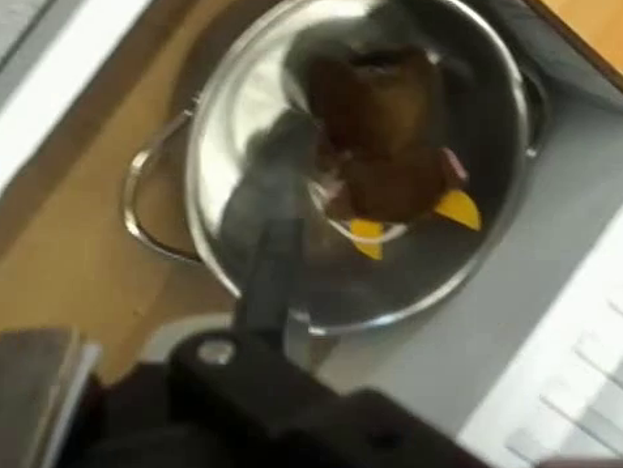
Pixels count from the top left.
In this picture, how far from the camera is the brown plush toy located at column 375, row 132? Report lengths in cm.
I'd estimate 32.7 centimeters.
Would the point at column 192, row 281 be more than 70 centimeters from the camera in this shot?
no
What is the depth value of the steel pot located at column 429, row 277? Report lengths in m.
Looks like 0.333 meters.
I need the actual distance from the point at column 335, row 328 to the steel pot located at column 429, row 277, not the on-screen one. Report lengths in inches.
I'd say 1.4 inches.
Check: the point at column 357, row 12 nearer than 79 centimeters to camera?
yes
